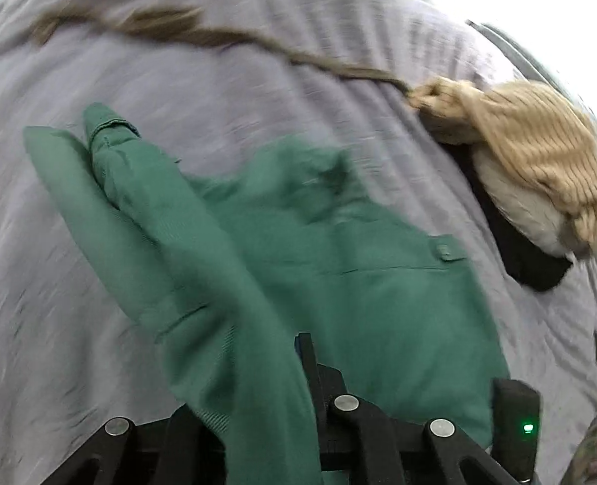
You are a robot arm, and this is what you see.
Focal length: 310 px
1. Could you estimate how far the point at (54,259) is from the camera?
About 0.163 meters from the camera.
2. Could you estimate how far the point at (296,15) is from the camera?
About 0.505 meters from the camera.
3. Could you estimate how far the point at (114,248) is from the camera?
About 0.086 meters from the camera.
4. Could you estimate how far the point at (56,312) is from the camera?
About 0.148 meters from the camera.
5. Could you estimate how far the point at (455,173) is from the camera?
About 0.532 meters from the camera.
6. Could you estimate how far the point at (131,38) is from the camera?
About 0.311 meters from the camera.
